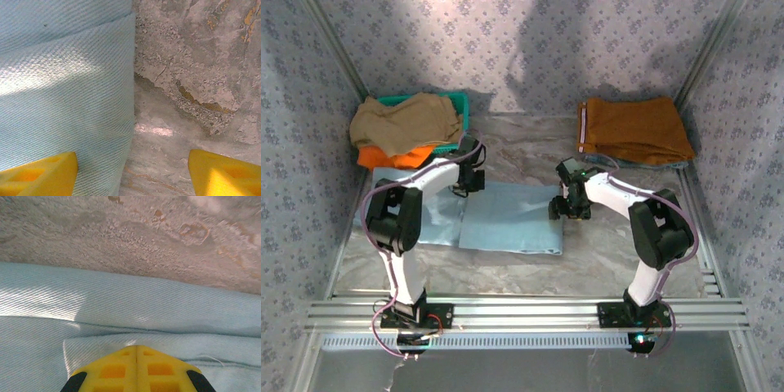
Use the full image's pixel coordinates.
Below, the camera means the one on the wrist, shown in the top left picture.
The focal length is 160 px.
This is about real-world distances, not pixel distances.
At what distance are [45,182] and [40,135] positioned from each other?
0.043 m

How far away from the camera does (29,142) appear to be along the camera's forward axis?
10.0 cm

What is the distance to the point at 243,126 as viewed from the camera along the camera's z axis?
0.097m

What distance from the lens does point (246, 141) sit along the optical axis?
0.100 m

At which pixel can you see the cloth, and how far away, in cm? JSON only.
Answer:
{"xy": [61, 81], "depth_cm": 8.5}

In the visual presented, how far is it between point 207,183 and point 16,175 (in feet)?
0.277

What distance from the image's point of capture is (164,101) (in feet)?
0.328

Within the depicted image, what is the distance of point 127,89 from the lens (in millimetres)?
88

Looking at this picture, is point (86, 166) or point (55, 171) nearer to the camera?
point (55, 171)

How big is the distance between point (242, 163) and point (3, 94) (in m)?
0.131

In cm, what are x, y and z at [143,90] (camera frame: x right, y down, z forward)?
(0.8, -0.5, 10.0)

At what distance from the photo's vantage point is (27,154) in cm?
10.1

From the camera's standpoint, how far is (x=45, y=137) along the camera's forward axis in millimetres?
97

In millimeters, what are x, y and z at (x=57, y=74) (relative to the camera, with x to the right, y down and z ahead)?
(-39, -13, 84)

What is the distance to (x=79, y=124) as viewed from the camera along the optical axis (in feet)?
0.303

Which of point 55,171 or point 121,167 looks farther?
point 121,167

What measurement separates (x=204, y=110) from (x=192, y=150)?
0.026 metres
